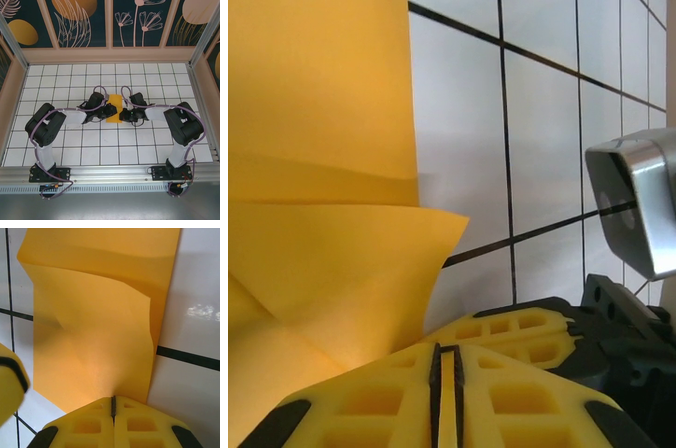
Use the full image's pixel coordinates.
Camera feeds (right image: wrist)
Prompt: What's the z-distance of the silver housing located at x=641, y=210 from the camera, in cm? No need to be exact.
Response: 11 centimeters or so.

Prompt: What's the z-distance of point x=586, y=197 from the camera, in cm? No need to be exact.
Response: 28 centimeters or so.

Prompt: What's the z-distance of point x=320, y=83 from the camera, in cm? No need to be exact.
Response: 11 centimeters or so.

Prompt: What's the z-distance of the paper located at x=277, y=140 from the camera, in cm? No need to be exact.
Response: 10 centimeters or so.

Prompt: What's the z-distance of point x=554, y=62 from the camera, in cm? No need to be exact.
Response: 23 centimeters or so.

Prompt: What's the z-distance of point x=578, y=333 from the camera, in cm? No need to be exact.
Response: 12 centimeters or so.

